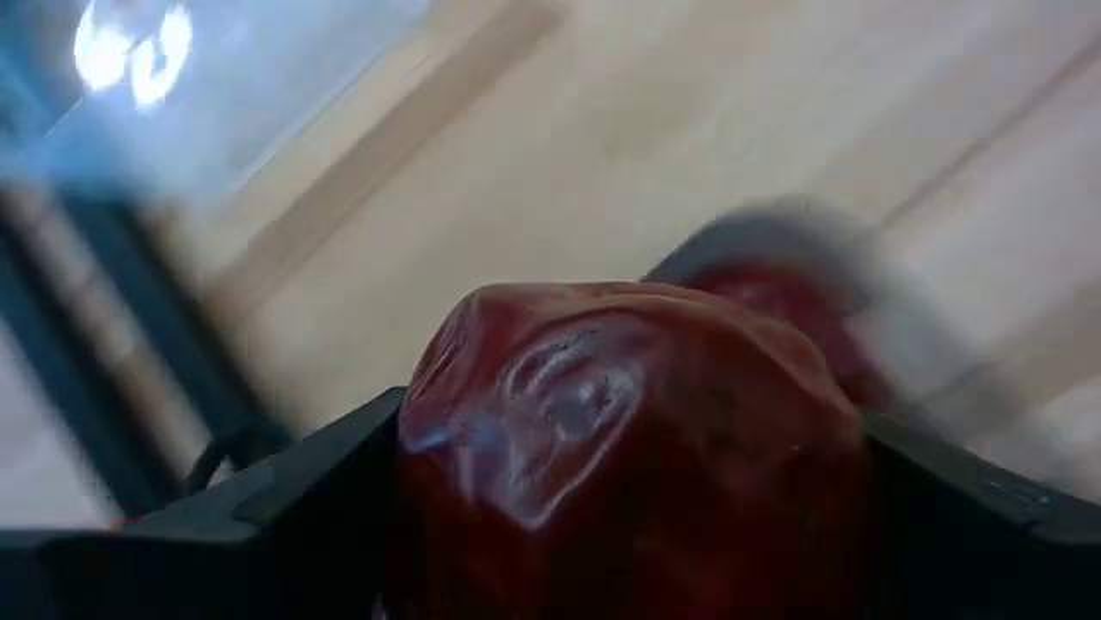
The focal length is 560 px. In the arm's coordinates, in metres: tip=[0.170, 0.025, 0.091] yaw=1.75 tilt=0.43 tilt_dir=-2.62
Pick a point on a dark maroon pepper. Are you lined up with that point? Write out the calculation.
Dark maroon pepper: at (628, 450)
Where the gripper would land: (606, 413)
Offset right in the picture ≈ 0.005 m
Offset up in the picture ≈ 0.000 m
Picture right, in the arm's axes = (cos(yaw), sin(yaw)) = (cos(1.75), sin(1.75)) = (-0.178, 0.984)
Picture up, in the arm's axes = (-sin(yaw), cos(yaw)) = (-0.984, -0.178)
Move = offset right · picture right + offset up · picture up = 0.005 · (-0.178, 0.984) + 0.000 · (-0.984, -0.178) = (-0.001, 0.005) m
Goal = tip + move = (0.170, 0.025) + (-0.001, 0.005) = (0.169, 0.030) m
Distance to move = √((-0.001)² + 0.005²) = 0.005 m
Lined up (within 0.02 m)? 0.005 < 0.02, so yes
